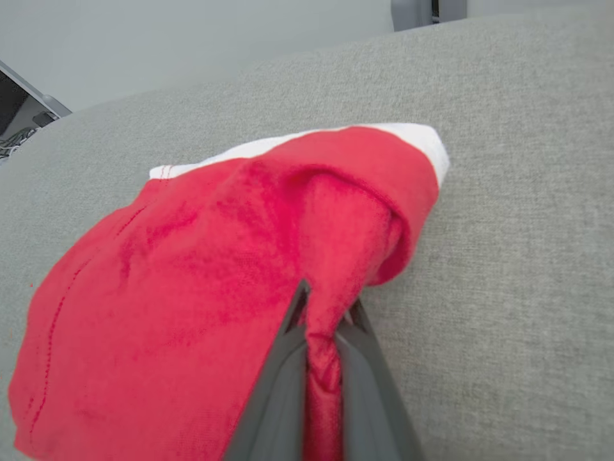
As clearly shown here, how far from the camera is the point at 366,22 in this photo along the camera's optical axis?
535mm

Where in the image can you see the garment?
(198, 274)

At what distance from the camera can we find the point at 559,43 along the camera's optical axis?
0.176 meters

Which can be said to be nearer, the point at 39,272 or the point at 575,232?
the point at 575,232

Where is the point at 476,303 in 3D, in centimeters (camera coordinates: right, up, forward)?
(6.7, -2.9, 12.0)

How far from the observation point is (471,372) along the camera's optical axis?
0.109m

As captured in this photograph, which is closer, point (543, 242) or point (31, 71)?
point (543, 242)

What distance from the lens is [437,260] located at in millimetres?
134

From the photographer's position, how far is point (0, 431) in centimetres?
19.2

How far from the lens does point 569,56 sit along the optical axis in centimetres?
16.8

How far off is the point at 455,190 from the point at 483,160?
0.022 m

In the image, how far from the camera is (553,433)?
0.092 metres

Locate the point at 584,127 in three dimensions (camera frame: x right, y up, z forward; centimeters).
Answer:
(12.9, 4.8, 14.2)

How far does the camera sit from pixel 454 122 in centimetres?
17.0

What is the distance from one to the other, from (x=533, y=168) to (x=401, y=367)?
0.352 feet

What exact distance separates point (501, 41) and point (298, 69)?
0.479 ft

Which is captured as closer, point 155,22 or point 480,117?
point 480,117

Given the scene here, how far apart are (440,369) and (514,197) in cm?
8.2
